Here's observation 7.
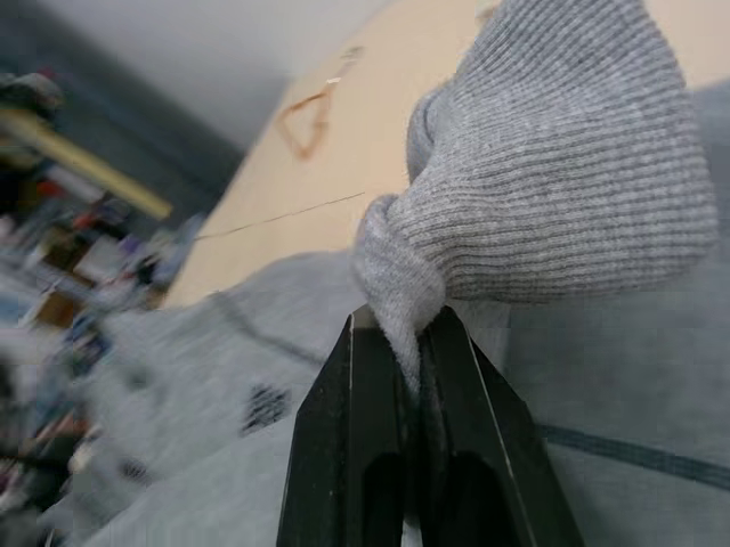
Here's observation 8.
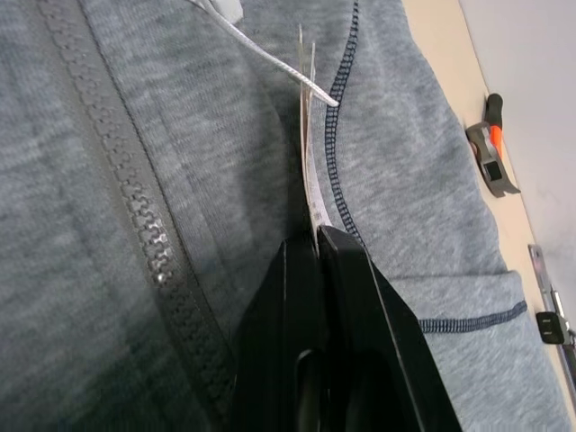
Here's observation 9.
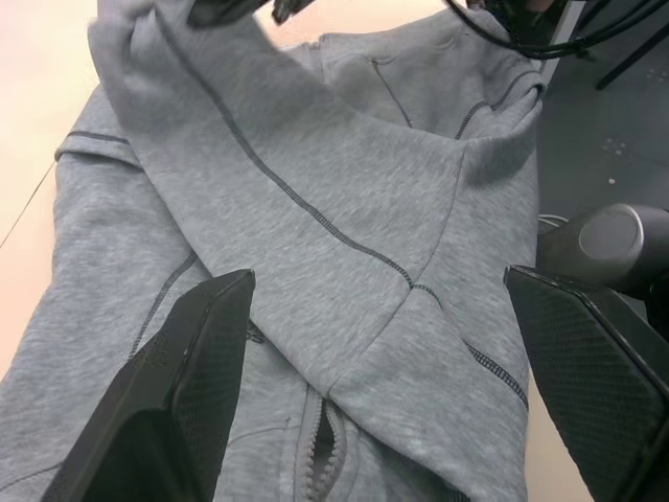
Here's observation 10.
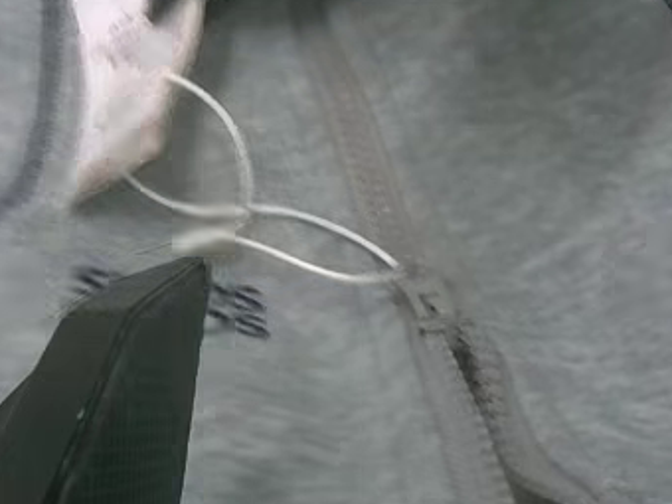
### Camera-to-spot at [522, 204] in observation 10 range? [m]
0.170

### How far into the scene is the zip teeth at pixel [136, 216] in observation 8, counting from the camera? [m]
0.073

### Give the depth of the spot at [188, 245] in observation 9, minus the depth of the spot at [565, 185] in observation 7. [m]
0.181

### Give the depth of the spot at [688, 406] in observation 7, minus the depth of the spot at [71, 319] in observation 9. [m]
-0.085

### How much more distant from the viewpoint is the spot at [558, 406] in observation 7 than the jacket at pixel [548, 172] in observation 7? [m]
0.090

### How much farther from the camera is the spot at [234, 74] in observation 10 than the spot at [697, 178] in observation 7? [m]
0.133

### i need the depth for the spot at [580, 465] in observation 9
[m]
0.073

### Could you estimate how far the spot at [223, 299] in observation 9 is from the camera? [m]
0.080

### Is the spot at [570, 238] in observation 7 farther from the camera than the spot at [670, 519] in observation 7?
nope

